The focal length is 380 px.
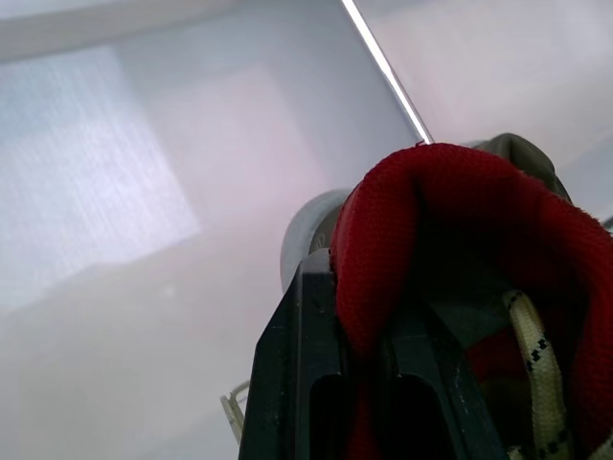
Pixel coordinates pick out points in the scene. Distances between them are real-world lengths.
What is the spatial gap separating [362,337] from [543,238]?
36mm

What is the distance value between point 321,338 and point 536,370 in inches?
1.49

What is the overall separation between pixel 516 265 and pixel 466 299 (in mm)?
12

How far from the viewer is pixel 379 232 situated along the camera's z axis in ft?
0.198

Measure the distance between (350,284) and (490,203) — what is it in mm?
28

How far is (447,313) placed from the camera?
2.89 inches

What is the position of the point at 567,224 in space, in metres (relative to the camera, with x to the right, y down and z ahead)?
(0.043, -0.001, 0.061)

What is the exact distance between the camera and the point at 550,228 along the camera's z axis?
0.208 feet

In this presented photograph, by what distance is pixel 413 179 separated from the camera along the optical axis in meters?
0.063

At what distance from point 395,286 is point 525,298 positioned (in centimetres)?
2.9

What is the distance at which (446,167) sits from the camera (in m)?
0.062

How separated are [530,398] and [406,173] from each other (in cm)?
4.7

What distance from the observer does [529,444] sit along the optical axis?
66 millimetres

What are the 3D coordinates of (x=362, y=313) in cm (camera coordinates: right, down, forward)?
(0.9, 1.4, 6.2)

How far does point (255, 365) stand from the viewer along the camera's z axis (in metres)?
0.060

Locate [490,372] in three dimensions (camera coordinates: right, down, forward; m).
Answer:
(0.036, 0.028, 0.074)

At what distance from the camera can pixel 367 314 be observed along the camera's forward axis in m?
0.062

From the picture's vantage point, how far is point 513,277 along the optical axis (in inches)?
2.93
